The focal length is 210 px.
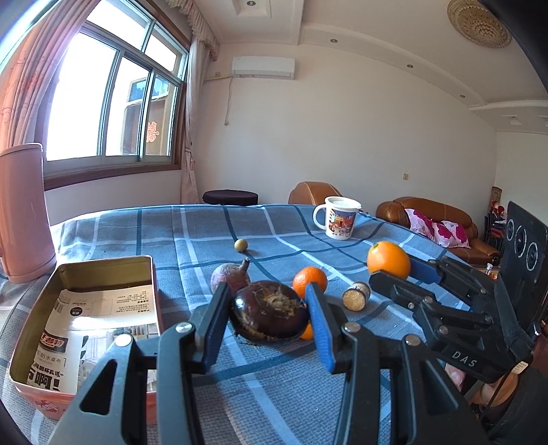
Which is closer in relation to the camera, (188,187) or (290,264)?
(290,264)

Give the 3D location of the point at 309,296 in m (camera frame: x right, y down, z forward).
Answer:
(0.022, 0.034, 0.107)

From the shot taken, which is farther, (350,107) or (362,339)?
(350,107)

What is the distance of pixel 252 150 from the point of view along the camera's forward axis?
2.459 m

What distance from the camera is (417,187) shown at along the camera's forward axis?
246.6 centimetres

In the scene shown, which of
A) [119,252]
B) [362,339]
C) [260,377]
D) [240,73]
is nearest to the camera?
[362,339]

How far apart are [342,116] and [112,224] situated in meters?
2.720

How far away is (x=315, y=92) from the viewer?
216.4cm

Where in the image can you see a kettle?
(21,212)

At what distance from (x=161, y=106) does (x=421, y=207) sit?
132.64 inches

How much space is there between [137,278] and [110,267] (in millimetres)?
43

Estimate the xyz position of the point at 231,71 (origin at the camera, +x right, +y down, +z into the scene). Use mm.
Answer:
(-460, -2074, 2044)

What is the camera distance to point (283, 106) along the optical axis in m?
2.257

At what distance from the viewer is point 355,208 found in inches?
19.56

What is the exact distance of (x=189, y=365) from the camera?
0.063 metres

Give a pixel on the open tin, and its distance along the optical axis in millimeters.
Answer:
(103,274), 215 millimeters

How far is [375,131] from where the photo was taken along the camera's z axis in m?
2.271

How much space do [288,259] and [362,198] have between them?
2554mm

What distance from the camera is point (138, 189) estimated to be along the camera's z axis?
1.508 meters

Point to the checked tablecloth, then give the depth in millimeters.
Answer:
(206, 240), 423 millimeters
